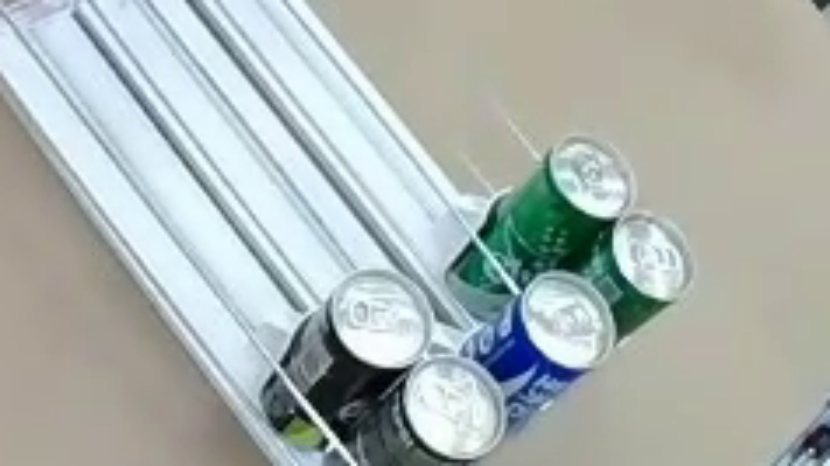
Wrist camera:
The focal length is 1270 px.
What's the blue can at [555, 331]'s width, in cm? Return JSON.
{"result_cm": 6.6}
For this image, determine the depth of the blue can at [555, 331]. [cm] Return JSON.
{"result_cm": 60.5}
